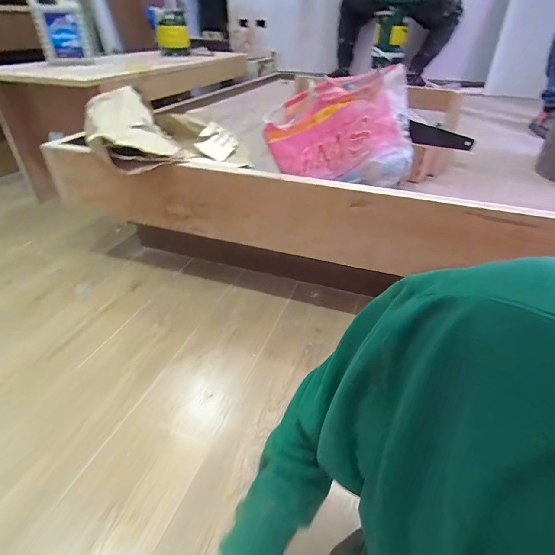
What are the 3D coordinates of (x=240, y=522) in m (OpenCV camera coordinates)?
(-0.042, 0.276, 0.392)

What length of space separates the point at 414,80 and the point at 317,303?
190.9 cm

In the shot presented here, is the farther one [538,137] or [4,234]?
[4,234]

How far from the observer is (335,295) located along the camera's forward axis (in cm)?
109.0

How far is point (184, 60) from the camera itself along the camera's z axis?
5.730 ft

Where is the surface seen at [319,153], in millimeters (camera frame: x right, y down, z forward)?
(104, -309, 862)

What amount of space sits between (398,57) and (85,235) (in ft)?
6.86

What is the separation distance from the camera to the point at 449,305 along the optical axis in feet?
0.57

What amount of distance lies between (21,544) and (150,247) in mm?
906

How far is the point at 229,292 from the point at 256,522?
29.69 inches

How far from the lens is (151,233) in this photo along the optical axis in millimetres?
1238

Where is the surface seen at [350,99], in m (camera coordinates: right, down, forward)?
(0.174, -0.425, 0.831)

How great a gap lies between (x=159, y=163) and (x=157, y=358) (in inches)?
20.00

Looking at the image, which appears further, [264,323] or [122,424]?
[264,323]

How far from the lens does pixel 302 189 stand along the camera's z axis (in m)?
0.81

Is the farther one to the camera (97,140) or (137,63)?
(137,63)

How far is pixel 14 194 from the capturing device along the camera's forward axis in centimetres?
168.8

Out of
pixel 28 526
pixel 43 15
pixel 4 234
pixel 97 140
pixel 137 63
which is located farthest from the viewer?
pixel 137 63

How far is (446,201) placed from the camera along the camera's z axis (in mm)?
746

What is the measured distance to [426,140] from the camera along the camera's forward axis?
34.40 inches

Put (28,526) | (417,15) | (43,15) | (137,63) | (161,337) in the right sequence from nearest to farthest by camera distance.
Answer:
(28,526) < (161,337) < (43,15) < (137,63) < (417,15)

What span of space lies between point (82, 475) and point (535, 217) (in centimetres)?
106.7

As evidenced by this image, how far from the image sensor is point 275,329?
1.00 metres
